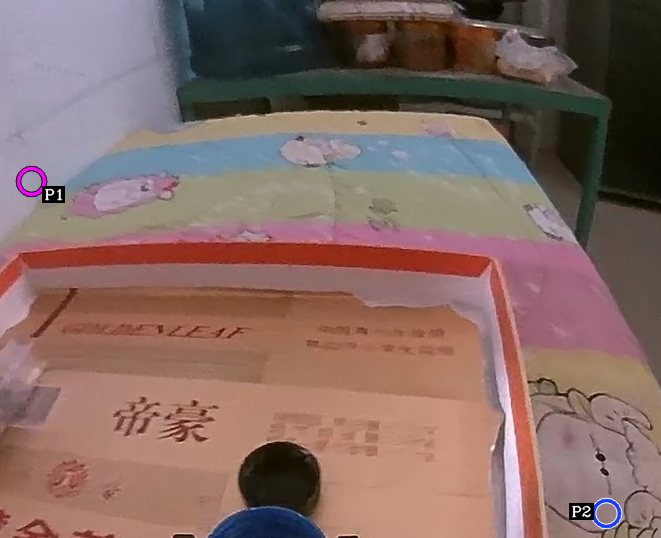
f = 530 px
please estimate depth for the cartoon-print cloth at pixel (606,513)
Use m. Around 0.176 m.
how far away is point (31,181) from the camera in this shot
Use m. Around 0.505 m.
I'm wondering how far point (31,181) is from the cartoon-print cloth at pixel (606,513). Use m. Around 0.576 m.
